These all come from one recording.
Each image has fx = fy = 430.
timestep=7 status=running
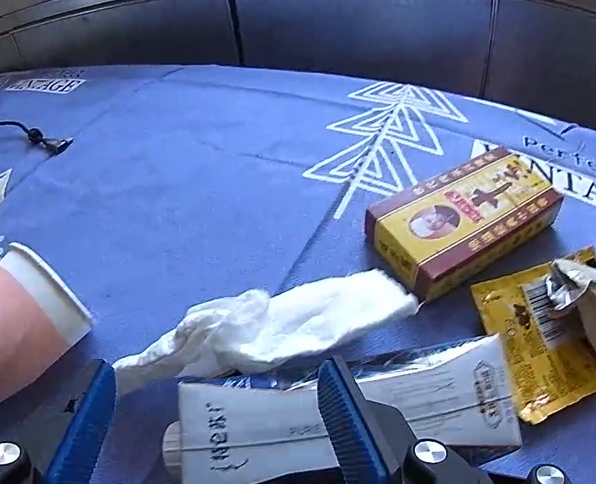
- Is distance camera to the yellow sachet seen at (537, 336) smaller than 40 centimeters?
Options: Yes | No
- Yes
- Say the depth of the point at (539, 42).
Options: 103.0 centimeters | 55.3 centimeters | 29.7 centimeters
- 55.3 centimeters
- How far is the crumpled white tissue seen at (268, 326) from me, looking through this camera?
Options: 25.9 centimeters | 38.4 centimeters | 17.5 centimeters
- 17.5 centimeters
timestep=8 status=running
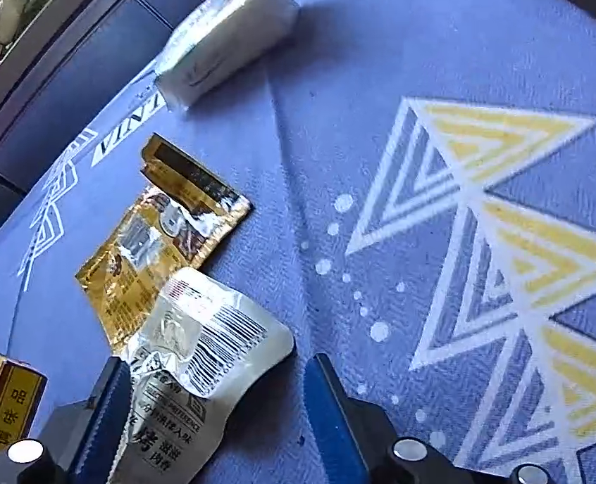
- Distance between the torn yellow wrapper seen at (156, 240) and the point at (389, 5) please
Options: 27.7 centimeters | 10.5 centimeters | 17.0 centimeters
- 17.0 centimeters
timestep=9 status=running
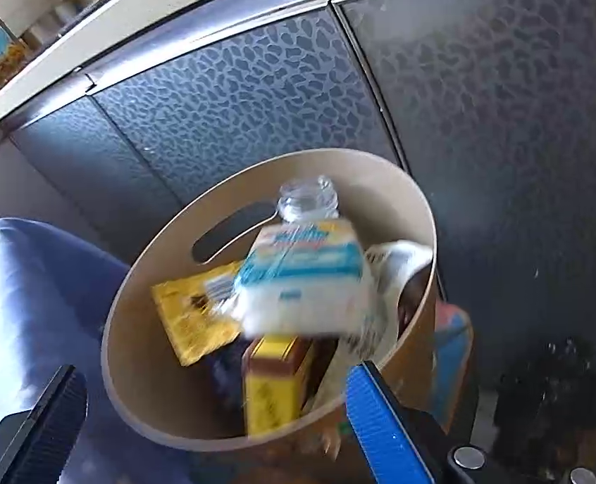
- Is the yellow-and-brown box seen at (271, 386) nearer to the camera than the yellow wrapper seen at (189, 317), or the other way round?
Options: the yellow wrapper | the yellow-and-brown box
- the yellow-and-brown box
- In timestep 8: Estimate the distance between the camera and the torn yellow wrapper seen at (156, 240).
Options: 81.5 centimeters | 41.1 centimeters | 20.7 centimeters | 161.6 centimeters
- 20.7 centimeters
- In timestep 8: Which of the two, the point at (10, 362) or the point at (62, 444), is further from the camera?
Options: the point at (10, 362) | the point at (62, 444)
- the point at (10, 362)
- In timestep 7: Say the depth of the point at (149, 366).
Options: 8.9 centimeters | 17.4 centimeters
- 17.4 centimeters
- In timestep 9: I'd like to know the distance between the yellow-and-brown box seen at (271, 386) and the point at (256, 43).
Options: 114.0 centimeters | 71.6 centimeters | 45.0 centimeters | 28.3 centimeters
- 28.3 centimeters
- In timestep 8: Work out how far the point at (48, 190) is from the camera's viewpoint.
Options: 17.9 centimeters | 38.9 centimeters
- 38.9 centimeters
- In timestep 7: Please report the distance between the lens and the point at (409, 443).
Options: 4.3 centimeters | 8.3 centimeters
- 8.3 centimeters
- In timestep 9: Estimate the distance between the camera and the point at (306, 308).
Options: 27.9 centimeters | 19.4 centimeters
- 19.4 centimeters
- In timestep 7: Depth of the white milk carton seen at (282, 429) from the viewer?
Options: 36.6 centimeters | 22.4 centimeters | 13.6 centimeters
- 13.6 centimeters
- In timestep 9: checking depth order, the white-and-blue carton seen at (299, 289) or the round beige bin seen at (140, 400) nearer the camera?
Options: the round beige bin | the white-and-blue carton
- the white-and-blue carton
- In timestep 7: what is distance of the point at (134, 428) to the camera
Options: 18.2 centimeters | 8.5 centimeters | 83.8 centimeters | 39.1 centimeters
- 18.2 centimeters
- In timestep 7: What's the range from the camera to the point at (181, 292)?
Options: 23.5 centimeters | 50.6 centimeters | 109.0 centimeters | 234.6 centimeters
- 23.5 centimeters
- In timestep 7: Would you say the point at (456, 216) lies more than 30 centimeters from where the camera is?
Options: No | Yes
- No
